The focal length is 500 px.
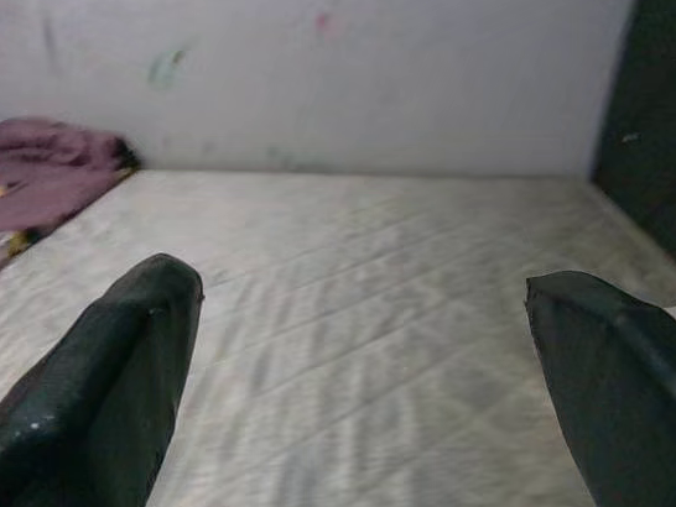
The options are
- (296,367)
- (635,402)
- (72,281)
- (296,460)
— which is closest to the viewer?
(635,402)

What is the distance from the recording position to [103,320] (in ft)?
0.227

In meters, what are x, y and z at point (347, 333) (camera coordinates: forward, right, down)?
(0.756, 0.014, 0.121)

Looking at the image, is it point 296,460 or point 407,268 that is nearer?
point 296,460

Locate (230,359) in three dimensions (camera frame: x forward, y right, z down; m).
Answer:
(0.700, -0.150, 0.149)

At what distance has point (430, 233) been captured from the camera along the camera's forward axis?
3.434 ft

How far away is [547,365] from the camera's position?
9.7cm

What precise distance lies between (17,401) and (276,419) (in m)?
0.580

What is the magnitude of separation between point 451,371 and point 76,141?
3.711 ft

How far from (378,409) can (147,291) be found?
1.907 ft

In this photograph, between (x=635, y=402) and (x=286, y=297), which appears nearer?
(x=635, y=402)

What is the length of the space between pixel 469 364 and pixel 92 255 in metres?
0.729

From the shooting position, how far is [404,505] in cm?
50.8

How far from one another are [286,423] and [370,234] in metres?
0.521

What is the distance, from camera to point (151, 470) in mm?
78

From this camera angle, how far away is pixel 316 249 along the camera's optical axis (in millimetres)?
983

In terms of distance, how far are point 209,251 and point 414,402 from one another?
524mm

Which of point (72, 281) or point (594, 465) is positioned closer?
point (594, 465)

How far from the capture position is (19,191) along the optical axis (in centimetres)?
118.2

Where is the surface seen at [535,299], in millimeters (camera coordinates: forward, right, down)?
(101, 39, 9)

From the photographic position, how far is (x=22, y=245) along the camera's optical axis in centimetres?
99.1

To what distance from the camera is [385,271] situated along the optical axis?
35.95 inches

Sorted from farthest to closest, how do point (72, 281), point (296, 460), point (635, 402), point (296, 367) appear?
point (72, 281), point (296, 367), point (296, 460), point (635, 402)
